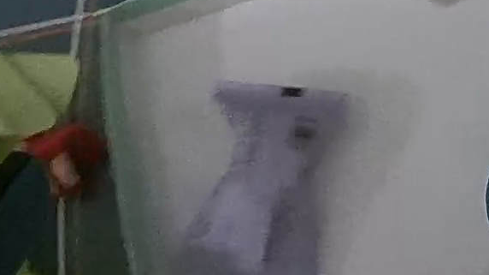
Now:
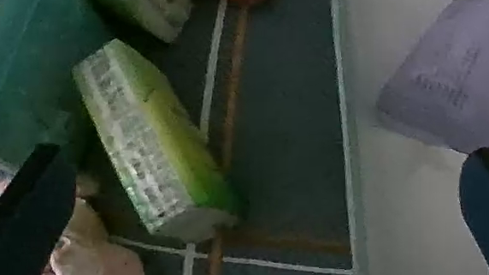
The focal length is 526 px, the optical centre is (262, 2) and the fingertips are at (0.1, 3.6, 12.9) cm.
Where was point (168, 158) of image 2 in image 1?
out of view
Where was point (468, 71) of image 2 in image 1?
[228, 239]
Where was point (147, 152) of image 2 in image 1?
out of view
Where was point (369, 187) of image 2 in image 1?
out of view
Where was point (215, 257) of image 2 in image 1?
out of view
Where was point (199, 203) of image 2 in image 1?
out of view
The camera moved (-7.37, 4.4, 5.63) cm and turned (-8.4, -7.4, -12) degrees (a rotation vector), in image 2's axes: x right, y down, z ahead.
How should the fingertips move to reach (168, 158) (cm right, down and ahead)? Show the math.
Same point in image 1: out of view, so can't triangulate
Estimated depth ≈ 14.7 cm
Right of the camera ≈ -2.8 cm
Down from the camera ≈ 4.6 cm
Offset = (right, down, depth) - fingertips = (-2.8, 4.6, 14.7) - (0.1, 3.6, 12.9) = (-2.9, 1.0, 1.8) cm
Between the fingers? maybe
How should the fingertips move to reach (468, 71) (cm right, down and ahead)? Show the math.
Same point in image 1: (228, 239)
Lens distortion: too large to triangulate
Estimated depth ≈ 16.6 cm
Right of the camera ≈ 6.9 cm
Down from the camera ≈ 2.3 cm
Offset = (right, down, depth) - fingertips = (6.9, 2.3, 16.6) - (0.1, 3.6, 12.9) = (6.8, -1.3, 3.7) cm
Between the fingers? no
